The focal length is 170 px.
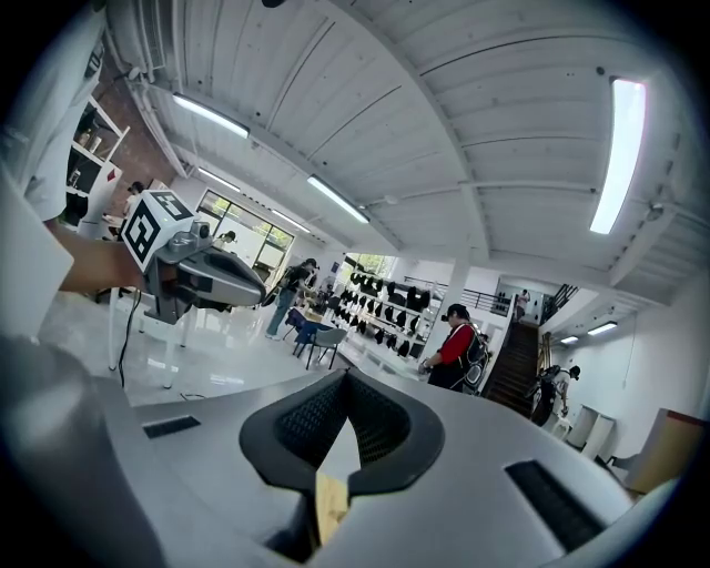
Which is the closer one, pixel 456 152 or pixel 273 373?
pixel 456 152

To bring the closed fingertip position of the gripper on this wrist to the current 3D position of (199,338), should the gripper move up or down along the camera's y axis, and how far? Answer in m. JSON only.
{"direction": "down", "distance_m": 0.609}

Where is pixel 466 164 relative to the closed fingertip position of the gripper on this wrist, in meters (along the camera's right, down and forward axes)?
(1.092, -1.214, 1.112)

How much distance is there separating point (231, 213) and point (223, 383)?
17.547 ft

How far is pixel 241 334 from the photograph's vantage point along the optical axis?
2.364 m

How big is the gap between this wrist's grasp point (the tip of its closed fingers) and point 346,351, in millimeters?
3575

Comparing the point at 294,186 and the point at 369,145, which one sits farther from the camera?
the point at 294,186

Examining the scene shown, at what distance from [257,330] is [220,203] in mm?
4493

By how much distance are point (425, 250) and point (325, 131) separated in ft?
8.956

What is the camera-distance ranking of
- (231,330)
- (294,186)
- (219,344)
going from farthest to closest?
(294,186) > (231,330) > (219,344)

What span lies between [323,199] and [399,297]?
2.468 meters

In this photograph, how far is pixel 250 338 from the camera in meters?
2.387

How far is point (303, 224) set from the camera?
4.544 metres

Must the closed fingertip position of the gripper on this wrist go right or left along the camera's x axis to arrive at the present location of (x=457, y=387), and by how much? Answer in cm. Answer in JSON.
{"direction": "right", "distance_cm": 92.3}

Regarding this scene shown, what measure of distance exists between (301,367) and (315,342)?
0.449 metres

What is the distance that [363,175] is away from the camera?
2.131 m

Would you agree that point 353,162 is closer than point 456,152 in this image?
No

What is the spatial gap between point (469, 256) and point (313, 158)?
2.992m

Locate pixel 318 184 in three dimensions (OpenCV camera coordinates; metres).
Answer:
(-0.474, -1.416, 2.117)

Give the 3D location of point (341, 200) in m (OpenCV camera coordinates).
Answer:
(-0.175, -1.271, 2.324)

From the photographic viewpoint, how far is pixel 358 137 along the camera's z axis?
149.3 centimetres

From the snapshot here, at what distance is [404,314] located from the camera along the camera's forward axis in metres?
2.571

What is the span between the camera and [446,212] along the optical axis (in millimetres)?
2098

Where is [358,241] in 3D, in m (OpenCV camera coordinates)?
(0.171, -1.292, 4.749)

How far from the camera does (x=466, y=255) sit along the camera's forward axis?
2.616 metres

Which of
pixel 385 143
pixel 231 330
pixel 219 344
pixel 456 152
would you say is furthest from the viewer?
pixel 231 330

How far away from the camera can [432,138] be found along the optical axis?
3.864 ft
